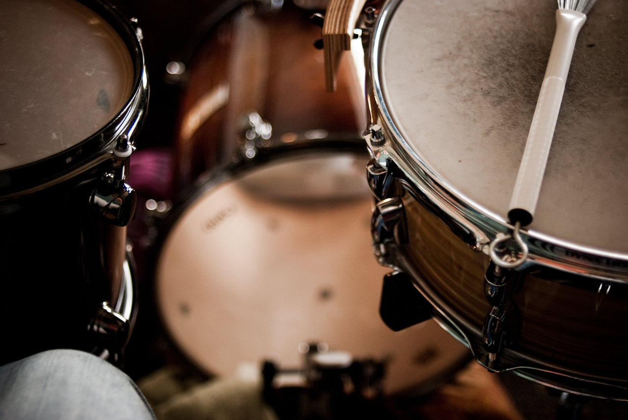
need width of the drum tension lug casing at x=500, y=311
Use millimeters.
20 mm.
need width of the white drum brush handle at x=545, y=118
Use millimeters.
16 mm.
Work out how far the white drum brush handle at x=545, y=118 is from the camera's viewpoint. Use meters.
0.616 m.
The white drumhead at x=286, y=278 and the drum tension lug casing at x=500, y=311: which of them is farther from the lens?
The white drumhead.
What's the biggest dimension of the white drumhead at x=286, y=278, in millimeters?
408 mm.
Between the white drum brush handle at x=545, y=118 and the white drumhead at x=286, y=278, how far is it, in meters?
0.541 m.
